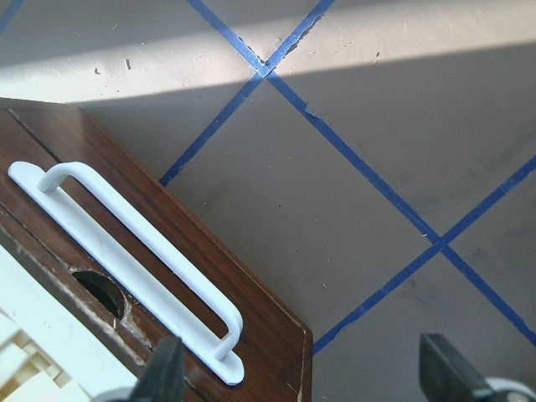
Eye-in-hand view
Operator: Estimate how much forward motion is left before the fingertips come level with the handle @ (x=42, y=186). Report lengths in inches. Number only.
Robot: 3.8
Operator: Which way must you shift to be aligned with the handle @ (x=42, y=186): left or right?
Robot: left
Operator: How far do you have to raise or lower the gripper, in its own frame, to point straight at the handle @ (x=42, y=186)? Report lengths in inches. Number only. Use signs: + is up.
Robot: 2.4
